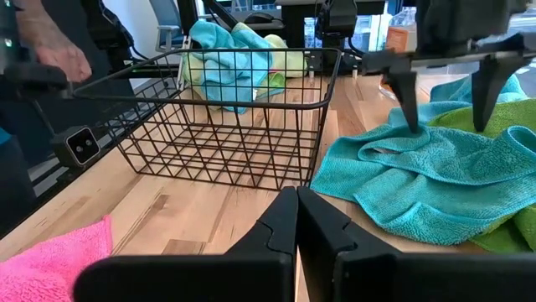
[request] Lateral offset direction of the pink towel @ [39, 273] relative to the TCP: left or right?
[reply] Left
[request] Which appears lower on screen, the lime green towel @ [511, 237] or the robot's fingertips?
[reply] The lime green towel @ [511, 237]
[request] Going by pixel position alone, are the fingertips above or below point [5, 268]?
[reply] Above
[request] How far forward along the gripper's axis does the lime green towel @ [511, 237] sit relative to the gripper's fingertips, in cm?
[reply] About 10.0 centimetres
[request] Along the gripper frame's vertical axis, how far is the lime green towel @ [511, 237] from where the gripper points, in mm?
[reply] Down 100 millimetres
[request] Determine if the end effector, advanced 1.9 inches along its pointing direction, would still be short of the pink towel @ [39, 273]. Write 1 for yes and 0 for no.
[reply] 1
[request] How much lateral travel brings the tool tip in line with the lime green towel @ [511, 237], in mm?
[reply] Right 199 millimetres
